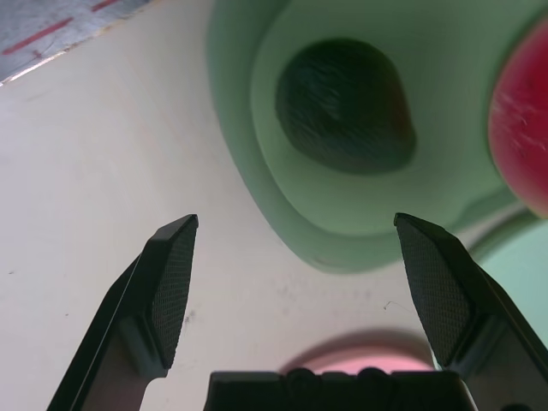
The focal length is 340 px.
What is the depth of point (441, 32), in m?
0.187
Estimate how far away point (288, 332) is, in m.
0.259
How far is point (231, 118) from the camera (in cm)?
19.2
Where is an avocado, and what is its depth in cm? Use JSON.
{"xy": [342, 106], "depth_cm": 19.7}
